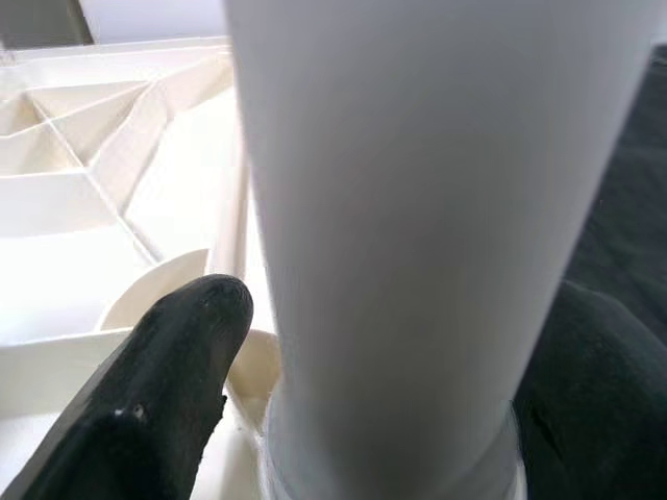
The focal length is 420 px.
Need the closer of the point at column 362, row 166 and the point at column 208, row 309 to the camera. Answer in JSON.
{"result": "point at column 362, row 166"}
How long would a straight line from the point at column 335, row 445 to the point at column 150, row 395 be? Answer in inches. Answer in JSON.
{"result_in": 1}
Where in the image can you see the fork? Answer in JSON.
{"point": null}
